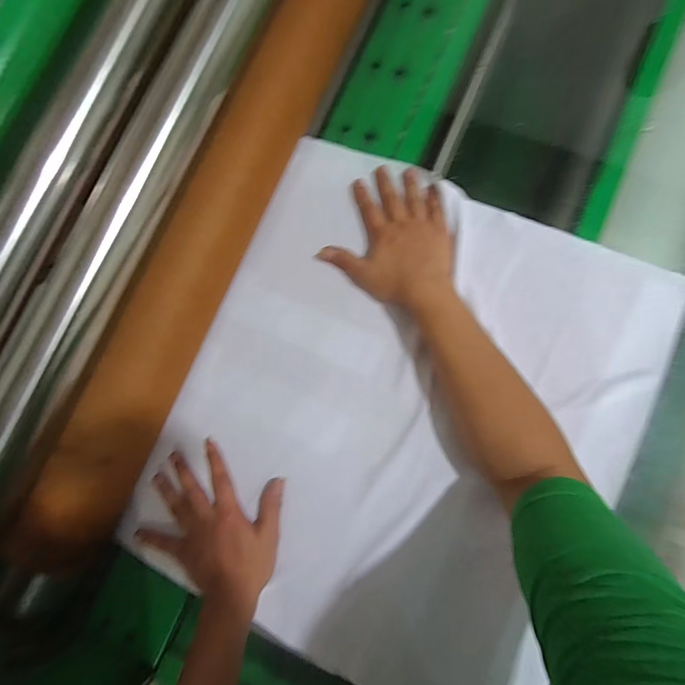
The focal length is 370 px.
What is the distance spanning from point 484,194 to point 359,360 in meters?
1.308

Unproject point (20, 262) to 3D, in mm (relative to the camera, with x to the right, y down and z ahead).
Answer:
(-274, -67, 326)

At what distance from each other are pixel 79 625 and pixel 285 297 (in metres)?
0.439

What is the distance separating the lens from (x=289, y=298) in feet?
1.553

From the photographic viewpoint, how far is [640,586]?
8.67 inches

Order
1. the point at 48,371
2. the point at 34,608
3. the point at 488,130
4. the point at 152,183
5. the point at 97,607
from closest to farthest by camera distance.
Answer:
the point at 48,371 < the point at 152,183 < the point at 34,608 < the point at 97,607 < the point at 488,130

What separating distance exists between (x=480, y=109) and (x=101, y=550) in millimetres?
1683

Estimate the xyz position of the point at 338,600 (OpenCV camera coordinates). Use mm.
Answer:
(-4, 284, 388)

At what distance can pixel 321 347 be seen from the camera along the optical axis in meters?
0.463

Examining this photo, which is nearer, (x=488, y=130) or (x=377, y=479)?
(x=377, y=479)

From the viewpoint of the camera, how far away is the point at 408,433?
0.424 meters

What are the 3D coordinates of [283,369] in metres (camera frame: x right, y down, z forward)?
(-0.074, 0.035, 0.465)

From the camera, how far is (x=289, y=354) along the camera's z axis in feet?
1.532

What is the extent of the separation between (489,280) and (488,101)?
1319mm

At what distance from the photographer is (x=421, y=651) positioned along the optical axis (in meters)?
0.373

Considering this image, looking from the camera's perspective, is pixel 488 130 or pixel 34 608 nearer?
pixel 34 608

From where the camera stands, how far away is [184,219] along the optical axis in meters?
0.413

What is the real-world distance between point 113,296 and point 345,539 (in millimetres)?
340

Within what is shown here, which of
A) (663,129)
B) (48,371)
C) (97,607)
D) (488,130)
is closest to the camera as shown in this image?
(48,371)

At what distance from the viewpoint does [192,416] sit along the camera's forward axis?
0.448 metres

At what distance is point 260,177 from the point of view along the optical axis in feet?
1.542

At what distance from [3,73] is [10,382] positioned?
25.5 centimetres
